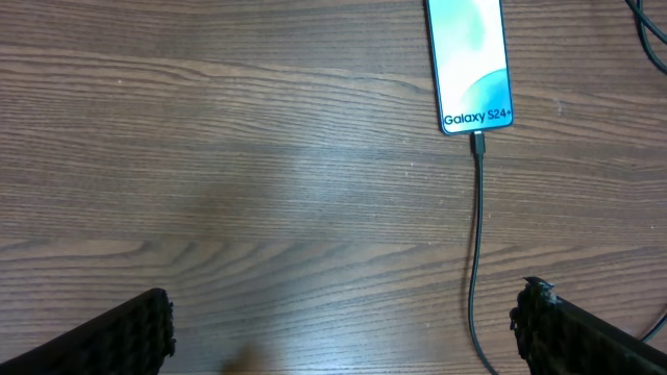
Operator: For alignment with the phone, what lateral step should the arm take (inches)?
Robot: 5.3 in right.
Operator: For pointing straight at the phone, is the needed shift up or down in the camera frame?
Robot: Move up in the image.
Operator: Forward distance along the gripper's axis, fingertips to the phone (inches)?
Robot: I'd say 10.9 in.
